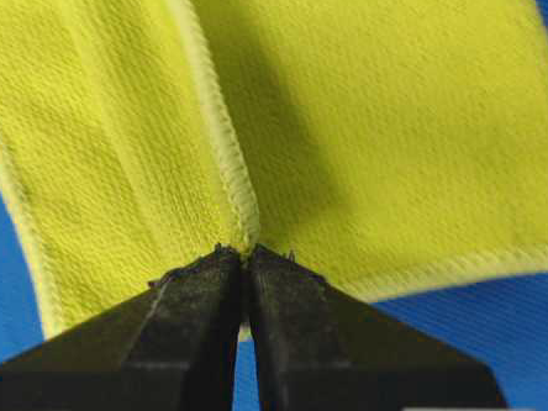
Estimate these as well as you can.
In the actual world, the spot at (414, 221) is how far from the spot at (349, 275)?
2.0 centimeters
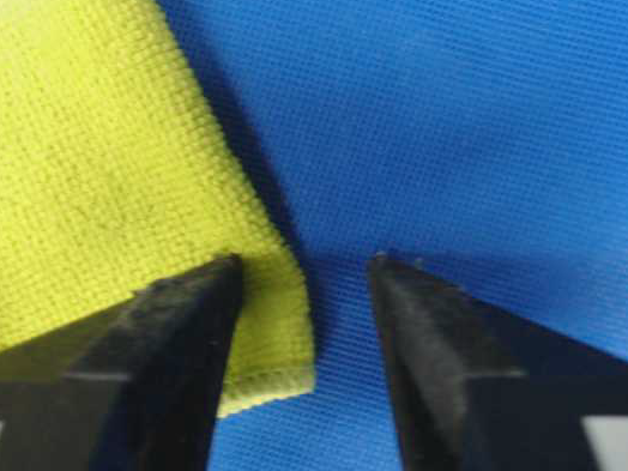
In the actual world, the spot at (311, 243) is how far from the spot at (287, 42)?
4.2 centimeters
